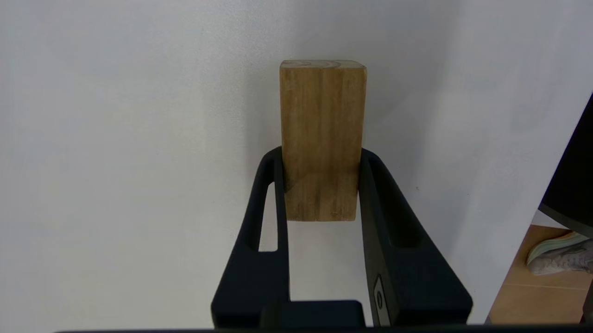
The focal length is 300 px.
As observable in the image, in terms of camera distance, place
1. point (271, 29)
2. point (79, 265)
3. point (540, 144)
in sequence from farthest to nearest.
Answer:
point (79, 265) → point (540, 144) → point (271, 29)

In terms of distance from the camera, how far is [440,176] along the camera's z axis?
0.14 metres

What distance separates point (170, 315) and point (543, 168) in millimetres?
218

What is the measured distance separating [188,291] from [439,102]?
16.5cm

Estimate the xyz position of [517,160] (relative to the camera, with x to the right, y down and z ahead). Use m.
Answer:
(0.102, -0.005, 0.139)

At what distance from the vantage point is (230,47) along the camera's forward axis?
116mm

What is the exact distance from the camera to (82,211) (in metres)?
0.15

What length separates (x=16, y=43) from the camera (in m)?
0.12

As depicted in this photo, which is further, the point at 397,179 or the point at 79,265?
the point at 79,265

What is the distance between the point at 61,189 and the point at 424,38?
0.18 metres

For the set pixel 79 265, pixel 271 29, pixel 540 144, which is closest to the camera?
pixel 271 29

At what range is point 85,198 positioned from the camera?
0.474 feet

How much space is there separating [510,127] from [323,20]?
0.313ft

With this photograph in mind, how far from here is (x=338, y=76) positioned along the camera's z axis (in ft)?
0.31

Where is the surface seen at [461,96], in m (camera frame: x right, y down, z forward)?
(0.068, -0.032, 0.126)

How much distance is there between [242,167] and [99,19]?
79 mm

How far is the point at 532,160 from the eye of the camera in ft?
0.46

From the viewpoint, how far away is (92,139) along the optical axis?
0.13 metres

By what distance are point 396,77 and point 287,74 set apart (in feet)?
0.17

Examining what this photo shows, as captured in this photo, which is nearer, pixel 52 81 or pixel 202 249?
pixel 52 81

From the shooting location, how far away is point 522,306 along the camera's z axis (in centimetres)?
110.7

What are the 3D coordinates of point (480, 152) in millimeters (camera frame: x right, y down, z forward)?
(83, -8, 137)

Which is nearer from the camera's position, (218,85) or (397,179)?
(218,85)
